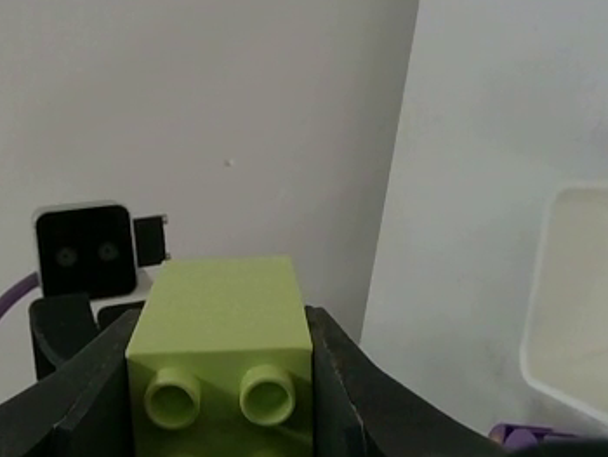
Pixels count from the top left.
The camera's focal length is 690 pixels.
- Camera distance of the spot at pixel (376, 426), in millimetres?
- 83 mm
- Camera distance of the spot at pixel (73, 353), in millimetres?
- 233 mm
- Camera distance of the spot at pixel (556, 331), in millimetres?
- 341 mm
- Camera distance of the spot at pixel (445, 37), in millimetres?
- 649 mm
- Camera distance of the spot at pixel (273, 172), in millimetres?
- 786 mm
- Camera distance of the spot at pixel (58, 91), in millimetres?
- 721 mm
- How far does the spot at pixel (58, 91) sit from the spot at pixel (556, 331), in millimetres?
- 577 mm
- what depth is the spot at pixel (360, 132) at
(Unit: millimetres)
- 806 mm
